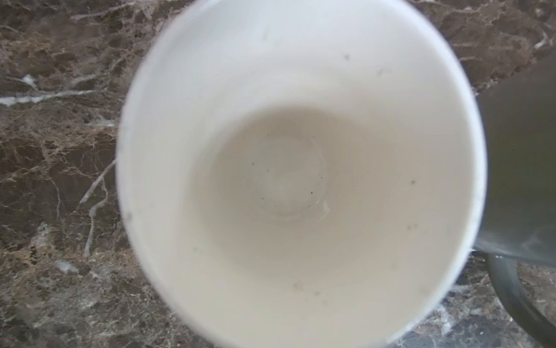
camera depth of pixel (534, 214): 72 millimeters
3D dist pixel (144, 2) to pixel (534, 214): 258 millimeters
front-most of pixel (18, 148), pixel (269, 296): Pixel (269, 296)
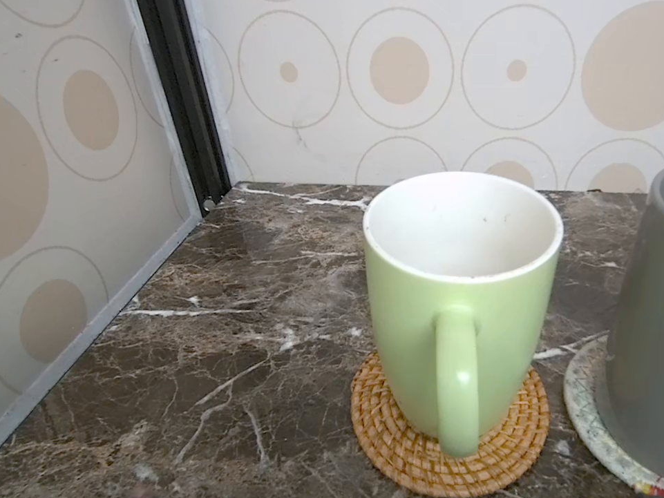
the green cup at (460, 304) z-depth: 161 millimeters
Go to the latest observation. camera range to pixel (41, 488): 247 millimeters
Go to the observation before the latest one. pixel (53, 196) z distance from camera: 177 millimeters
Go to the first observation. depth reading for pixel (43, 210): 176 millimeters
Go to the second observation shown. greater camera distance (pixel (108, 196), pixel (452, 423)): Pixel (108, 196)
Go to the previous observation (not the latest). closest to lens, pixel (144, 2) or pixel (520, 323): Pixel (520, 323)
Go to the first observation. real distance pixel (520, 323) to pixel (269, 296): 139 millimeters
